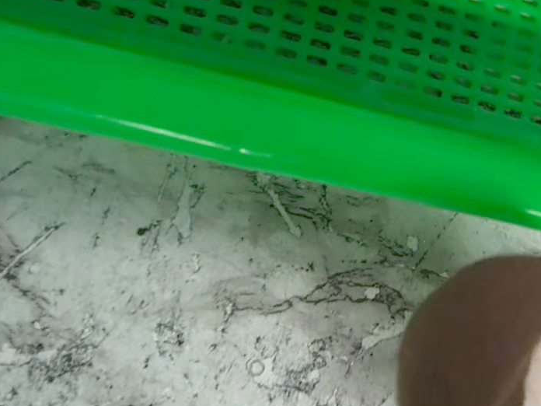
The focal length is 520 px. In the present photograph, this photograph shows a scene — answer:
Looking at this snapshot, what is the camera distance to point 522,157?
10.4cm

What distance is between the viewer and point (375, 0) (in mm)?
196

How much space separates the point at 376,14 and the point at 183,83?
4.55 inches

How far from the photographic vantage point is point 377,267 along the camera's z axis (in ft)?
0.645

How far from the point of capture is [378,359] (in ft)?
0.643

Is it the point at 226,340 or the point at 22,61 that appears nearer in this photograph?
the point at 22,61

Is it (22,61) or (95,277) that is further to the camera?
(95,277)

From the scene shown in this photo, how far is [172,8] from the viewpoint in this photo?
201 millimetres

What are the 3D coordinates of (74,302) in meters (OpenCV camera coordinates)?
(-0.062, 0.030, 0.202)

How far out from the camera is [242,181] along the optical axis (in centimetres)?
20.0

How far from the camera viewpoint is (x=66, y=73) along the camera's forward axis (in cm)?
10.8

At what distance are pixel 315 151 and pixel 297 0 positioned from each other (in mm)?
113

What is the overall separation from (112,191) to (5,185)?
0.033 meters

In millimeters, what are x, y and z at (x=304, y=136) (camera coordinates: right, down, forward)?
(7, -12, 106)

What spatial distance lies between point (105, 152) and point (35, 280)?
4.5 centimetres

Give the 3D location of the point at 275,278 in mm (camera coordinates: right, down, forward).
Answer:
(4, 25, 199)

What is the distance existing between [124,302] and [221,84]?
0.113 m

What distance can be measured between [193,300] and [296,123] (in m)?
0.109

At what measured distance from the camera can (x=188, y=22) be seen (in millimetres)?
201

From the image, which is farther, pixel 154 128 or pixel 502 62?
pixel 502 62

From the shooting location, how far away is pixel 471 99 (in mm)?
194
